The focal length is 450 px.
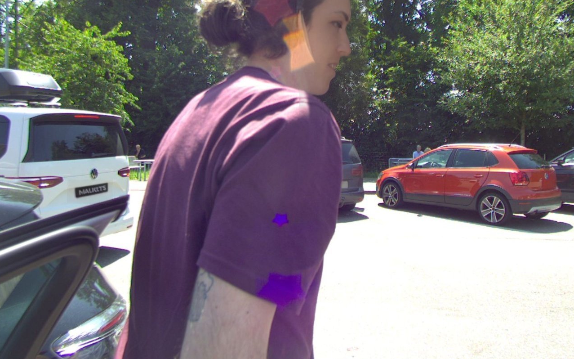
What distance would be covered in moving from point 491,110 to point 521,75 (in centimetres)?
225

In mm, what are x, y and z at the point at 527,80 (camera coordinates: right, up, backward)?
(9470, 3534, -16062)

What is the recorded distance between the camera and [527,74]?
16.7 m

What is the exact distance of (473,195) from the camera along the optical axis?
8.65 meters

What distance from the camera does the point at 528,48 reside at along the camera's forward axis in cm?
1513

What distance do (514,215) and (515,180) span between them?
62cm

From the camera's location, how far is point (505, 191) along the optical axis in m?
8.17

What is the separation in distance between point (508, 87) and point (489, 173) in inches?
369

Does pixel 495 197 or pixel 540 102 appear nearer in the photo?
pixel 495 197

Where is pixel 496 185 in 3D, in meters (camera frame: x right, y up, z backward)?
(4.17, -0.08, -8.24)

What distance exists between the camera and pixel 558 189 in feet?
26.9

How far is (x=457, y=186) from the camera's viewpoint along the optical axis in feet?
29.3

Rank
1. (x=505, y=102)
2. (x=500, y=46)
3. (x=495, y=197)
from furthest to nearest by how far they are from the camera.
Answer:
(x=505, y=102) → (x=500, y=46) → (x=495, y=197)

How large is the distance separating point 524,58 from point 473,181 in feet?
30.9

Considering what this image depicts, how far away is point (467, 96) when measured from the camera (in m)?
17.4

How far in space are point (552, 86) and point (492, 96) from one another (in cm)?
209

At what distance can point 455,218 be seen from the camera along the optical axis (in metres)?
8.69

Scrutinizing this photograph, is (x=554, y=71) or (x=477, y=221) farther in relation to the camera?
(x=554, y=71)

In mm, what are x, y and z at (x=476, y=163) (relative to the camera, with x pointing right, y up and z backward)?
(4026, 320, -8688)

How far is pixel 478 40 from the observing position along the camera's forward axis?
17.8 metres

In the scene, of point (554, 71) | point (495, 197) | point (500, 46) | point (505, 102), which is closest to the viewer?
point (495, 197)

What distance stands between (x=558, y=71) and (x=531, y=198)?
956cm

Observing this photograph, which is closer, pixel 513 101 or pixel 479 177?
pixel 479 177
